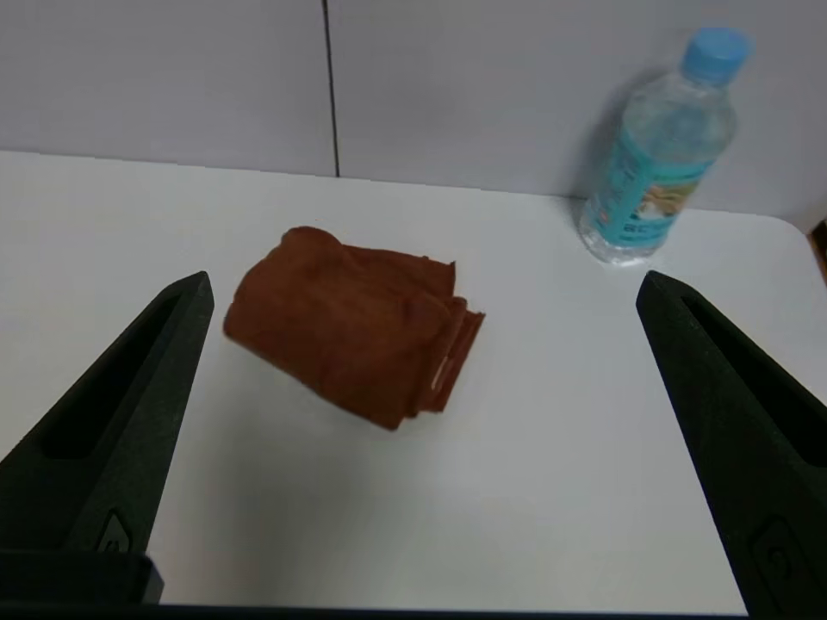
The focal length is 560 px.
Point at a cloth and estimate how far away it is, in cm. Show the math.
Position in the image: (349, 313)
Endpoints: (249, 272), (461, 364)
Size in the image = sqrt((461 - 249)**2 + (364 - 272)**2) = 231 px
True size ~ 16.3 cm
Distance from the camera = focal length * true size / size in the image = 560 * 16.3 / 231 = 39.5 cm
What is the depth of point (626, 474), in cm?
36.3
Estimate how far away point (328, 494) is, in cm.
35.5
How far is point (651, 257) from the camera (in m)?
0.47
